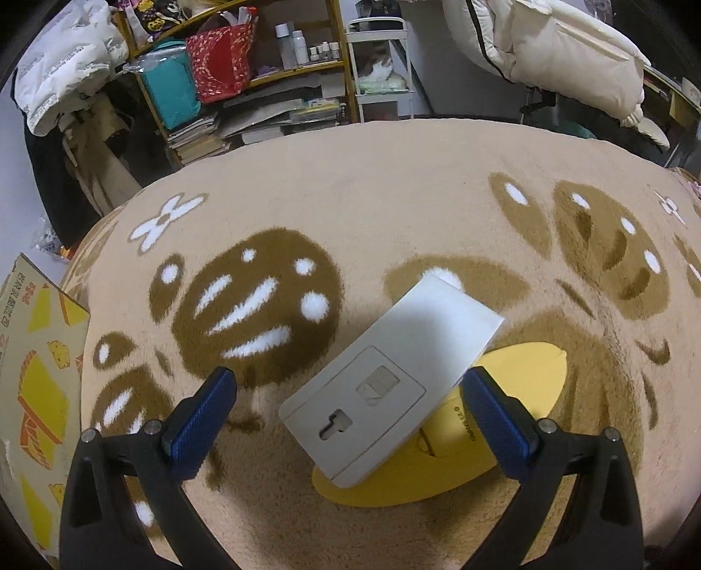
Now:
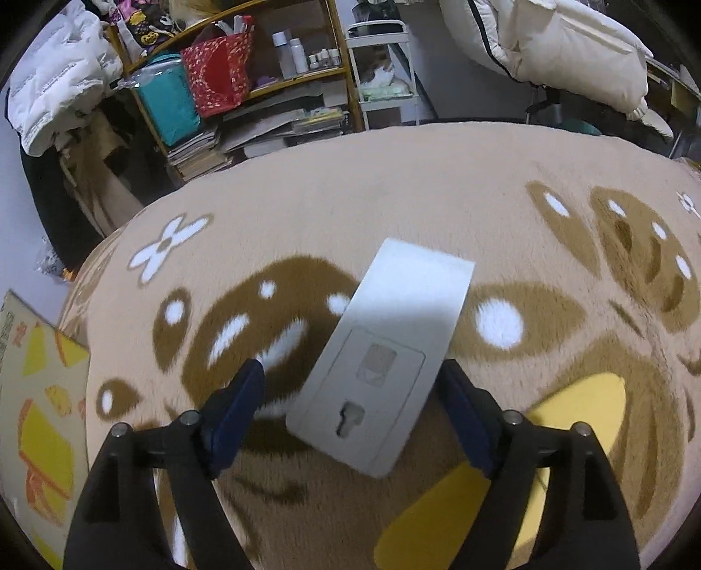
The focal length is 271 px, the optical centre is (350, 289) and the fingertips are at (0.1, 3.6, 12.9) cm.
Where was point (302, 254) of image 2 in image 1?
[279, 228]
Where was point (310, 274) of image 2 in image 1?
[284, 243]
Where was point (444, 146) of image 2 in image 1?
[418, 139]
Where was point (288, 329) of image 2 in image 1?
[261, 286]
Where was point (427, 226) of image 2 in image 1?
[389, 207]
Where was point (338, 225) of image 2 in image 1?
[313, 204]
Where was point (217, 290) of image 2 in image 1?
[207, 256]
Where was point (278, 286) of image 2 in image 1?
[258, 253]
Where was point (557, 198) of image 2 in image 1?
[519, 188]
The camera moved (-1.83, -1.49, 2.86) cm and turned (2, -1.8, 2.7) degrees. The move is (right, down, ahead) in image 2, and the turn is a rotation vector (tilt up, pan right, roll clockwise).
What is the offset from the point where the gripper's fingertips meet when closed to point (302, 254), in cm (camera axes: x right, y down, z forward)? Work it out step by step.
Match in image 1: (279, 228)
Lens distortion: too large to triangulate
Depth by eye ≈ 16.9 cm
Right of the camera = (x - centre x) · depth / focal length = (302 - 350) · 16.9 / 271 = -3.0 cm
Down from the camera = (y - centre y) · depth / focal length = (254 - 289) · 16.9 / 271 = -2.2 cm
From the fingertips = (right, down, depth) - fingertips = (-3.0, -2.2, 16.9) - (0.1, 3.6, 12.9) = (-3.1, -5.8, 4.0) cm
Between the fingers? no
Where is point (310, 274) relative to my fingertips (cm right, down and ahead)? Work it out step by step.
Match in image 1: (284, 243)
Lens distortion: too large to triangulate
Depth by eye ≈ 15.8 cm
Right of the camera = (x - centre x) · depth / focal length = (310 - 350) · 15.8 / 271 = -2.3 cm
Down from the camera = (y - centre y) · depth / focal length = (274 - 289) · 15.8 / 271 = -0.9 cm
From the fingertips = (right, down, depth) - fingertips = (-2.3, -0.9, 15.8) - (0.1, 3.6, 12.9) = (-2.4, -4.5, 2.9) cm
Between the fingers? no
